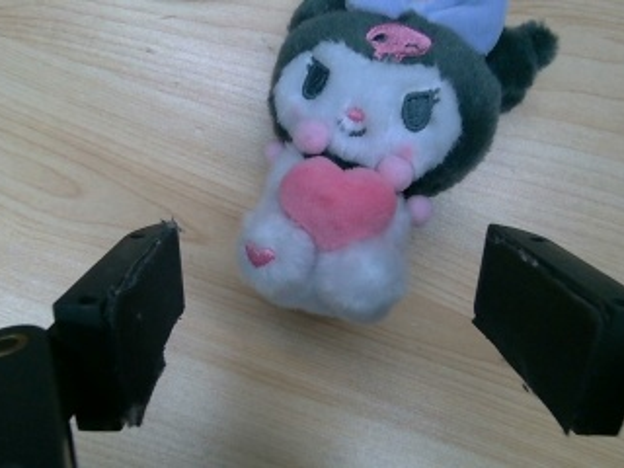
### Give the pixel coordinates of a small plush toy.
(348,166)

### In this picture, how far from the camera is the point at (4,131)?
154 mm

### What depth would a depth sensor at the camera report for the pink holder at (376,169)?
not in this picture

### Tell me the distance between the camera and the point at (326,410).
154 mm

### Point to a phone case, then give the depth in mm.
no phone case in this image

